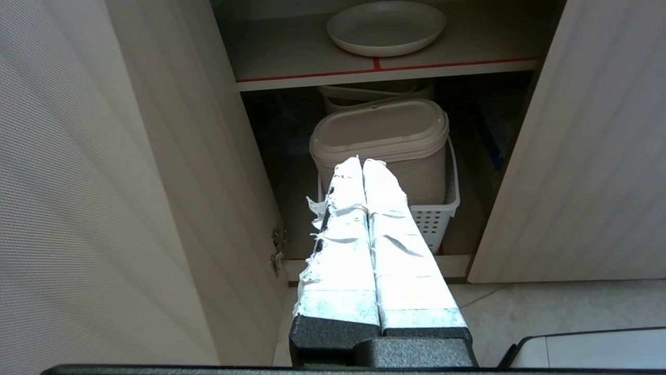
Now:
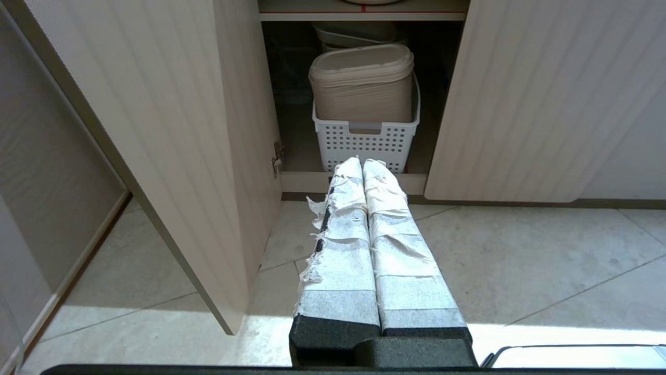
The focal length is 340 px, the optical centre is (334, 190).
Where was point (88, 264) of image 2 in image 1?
out of view
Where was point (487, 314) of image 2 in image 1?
out of view
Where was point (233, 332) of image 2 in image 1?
out of view
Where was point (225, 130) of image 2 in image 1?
[191, 285]
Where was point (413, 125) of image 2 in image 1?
[452, 207]
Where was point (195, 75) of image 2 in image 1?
[116, 256]
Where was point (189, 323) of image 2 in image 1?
out of view
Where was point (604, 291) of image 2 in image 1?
out of view
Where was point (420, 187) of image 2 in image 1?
[462, 270]
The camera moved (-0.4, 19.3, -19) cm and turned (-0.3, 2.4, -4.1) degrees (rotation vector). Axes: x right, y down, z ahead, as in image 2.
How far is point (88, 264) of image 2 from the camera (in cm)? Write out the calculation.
Match in image 1: out of view, so can't triangulate
Estimated depth ≈ 86.8 cm
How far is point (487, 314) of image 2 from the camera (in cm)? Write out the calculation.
Match in image 1: out of view, so can't triangulate
Estimated depth ≈ 75.5 cm
